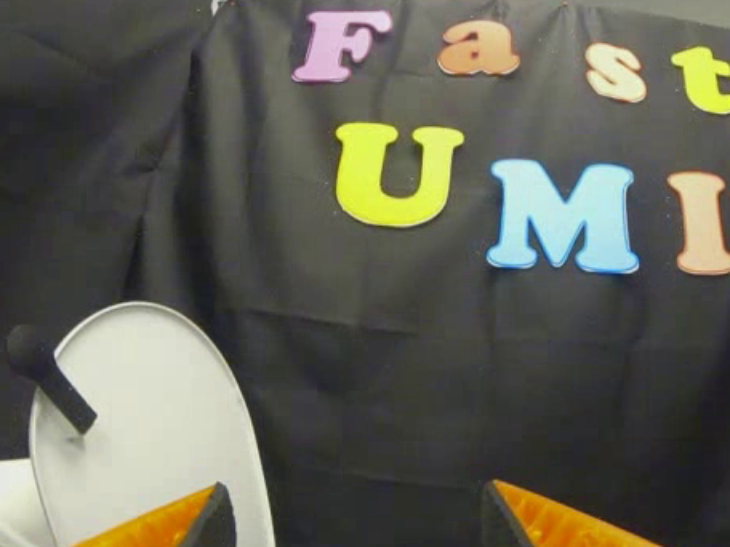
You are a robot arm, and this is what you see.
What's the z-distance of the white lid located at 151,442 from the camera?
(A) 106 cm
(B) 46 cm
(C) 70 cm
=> (B) 46 cm
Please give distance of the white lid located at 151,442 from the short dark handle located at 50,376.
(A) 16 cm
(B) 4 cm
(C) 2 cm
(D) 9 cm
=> (A) 16 cm
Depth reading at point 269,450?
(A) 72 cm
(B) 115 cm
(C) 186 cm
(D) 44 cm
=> (B) 115 cm
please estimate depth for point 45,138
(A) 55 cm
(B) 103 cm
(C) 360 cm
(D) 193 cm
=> (B) 103 cm
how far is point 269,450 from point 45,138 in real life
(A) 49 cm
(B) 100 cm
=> (B) 100 cm
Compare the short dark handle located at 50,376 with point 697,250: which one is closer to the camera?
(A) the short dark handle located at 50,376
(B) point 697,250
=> (A) the short dark handle located at 50,376
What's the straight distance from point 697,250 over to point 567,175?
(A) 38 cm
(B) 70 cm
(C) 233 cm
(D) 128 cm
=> (A) 38 cm
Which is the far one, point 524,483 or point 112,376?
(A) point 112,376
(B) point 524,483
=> (B) point 524,483
